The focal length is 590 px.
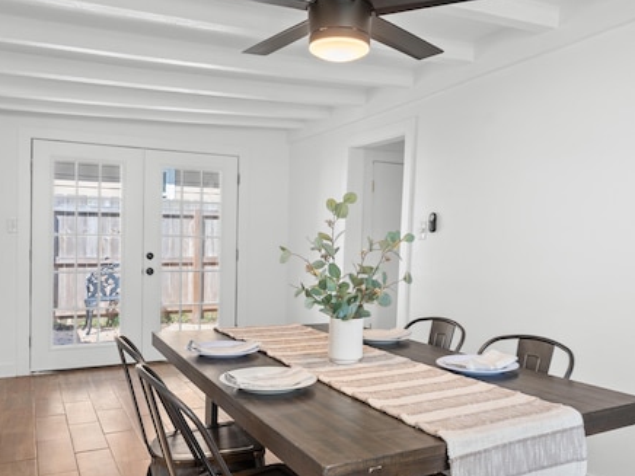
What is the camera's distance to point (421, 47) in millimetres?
2235

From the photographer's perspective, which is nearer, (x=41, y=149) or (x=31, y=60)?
(x=31, y=60)

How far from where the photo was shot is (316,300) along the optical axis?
2133 millimetres

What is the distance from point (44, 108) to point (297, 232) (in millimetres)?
2543

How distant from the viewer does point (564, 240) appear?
2994 millimetres

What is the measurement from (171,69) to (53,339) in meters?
2.83

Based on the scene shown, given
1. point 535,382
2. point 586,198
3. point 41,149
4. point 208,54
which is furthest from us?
point 41,149

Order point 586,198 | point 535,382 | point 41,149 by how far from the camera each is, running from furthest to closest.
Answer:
point 41,149
point 586,198
point 535,382

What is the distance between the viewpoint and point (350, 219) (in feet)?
16.8

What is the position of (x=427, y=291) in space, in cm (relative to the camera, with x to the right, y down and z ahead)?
(74, 36, 399)

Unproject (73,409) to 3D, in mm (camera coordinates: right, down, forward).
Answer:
(-1721, 1216, 4277)

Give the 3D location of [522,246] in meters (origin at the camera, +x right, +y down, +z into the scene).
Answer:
(1.13, 0.05, 3.25)

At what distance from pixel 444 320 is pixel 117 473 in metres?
1.88

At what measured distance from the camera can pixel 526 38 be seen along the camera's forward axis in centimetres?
323

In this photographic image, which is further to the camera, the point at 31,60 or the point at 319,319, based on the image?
the point at 319,319

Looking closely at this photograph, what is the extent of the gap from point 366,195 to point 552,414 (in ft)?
12.1

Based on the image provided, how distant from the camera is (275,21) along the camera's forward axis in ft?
10.3

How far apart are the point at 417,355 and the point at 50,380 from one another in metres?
3.88

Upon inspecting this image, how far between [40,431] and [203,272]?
2465 mm

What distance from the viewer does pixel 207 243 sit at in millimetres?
6046

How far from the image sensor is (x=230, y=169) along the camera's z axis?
239 inches

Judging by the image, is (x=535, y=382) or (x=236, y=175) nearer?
(x=535, y=382)

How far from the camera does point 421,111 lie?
13.5ft
